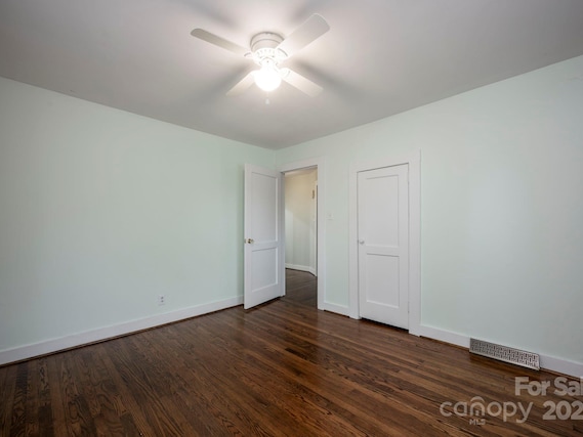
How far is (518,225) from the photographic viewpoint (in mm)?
2249

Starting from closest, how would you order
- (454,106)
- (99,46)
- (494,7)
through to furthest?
(494,7), (99,46), (454,106)

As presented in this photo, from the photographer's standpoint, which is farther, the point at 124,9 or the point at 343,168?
the point at 343,168

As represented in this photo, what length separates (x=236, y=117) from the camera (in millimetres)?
3089

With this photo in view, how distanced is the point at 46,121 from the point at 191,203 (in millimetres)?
1599

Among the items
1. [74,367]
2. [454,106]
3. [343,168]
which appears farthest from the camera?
[343,168]

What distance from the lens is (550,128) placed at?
212 cm

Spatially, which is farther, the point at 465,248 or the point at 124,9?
the point at 465,248

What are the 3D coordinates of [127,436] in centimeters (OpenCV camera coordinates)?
(-96, 127, 148)

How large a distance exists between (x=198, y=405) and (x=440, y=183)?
2.95 m

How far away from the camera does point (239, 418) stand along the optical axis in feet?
5.31

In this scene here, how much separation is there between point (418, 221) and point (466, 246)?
51 cm

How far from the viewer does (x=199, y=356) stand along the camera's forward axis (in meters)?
2.39

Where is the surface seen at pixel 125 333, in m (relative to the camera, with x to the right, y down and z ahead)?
(-1.88, 1.30, 2.88)

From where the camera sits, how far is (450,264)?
2630mm

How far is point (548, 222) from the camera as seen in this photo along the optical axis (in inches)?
83.4

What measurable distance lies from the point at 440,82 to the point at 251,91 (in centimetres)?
177

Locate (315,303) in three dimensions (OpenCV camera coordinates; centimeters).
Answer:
(37, 134, 398)

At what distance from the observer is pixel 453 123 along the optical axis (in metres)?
2.62

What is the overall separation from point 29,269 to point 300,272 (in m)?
4.98

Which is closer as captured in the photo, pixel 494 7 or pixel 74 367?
pixel 494 7

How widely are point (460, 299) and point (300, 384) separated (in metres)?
1.81

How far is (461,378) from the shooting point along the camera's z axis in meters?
2.01
